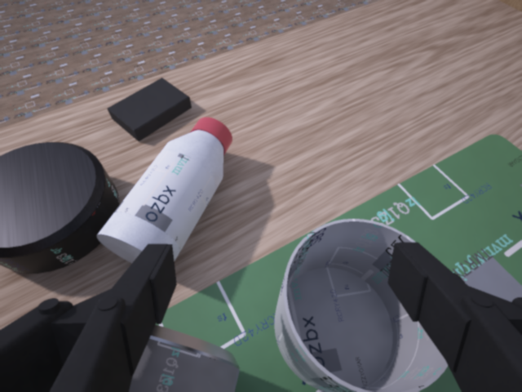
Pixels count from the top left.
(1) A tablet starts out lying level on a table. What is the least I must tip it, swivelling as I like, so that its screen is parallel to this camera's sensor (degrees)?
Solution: 33
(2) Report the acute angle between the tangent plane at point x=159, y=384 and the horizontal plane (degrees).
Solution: 27
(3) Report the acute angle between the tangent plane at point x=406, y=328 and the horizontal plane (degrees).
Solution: 89
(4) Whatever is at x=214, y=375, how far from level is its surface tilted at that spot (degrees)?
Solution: 57
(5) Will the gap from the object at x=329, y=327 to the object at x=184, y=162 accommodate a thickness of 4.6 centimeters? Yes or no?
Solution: yes
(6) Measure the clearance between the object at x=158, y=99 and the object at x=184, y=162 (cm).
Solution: 4.2
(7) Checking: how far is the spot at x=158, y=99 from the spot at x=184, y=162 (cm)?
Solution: 10.7
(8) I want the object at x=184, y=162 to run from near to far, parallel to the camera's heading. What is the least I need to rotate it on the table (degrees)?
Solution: 18
